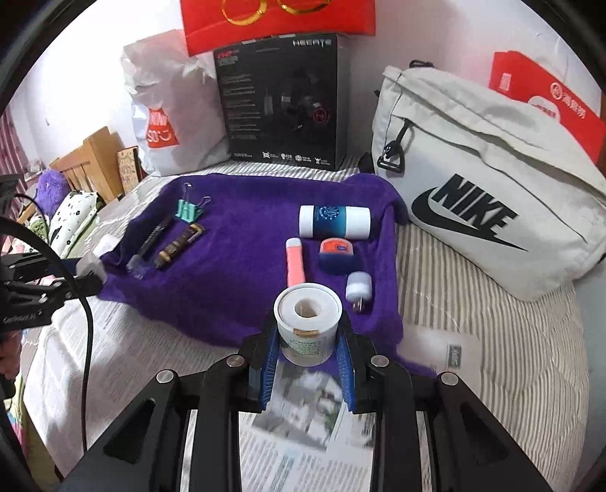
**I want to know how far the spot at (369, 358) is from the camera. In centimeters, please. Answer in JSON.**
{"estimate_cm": 8.2}

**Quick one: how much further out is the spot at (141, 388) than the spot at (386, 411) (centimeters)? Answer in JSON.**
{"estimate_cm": 9.9}

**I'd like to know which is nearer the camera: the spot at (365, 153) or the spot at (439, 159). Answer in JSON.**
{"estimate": "spot at (439, 159)"}

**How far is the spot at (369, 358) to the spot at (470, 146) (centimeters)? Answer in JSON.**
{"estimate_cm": 23.3}

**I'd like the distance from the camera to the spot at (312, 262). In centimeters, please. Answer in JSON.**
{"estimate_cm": 24.2}

